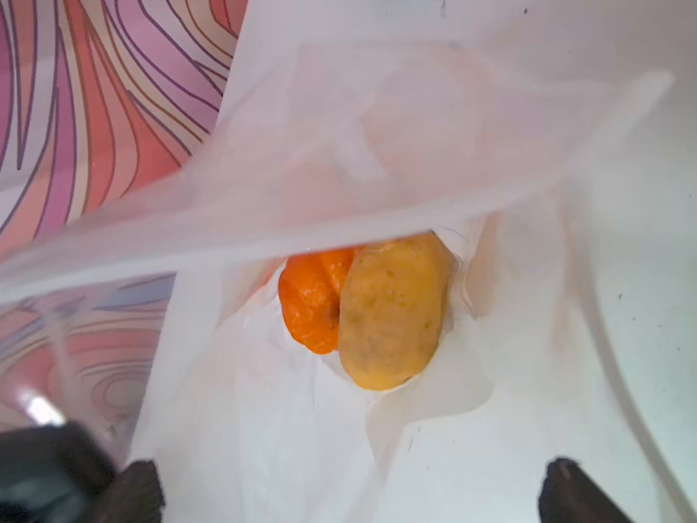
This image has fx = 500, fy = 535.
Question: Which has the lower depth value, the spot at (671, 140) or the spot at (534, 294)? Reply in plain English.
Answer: It looks like the spot at (671, 140) is nearer.

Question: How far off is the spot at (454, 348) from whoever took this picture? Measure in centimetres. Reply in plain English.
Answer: Somewhere near 31.6cm.

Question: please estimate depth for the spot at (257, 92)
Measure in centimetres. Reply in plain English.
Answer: It's 50.4cm away.

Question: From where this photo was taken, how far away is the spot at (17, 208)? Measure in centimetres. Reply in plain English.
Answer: Approximately 53.8cm.

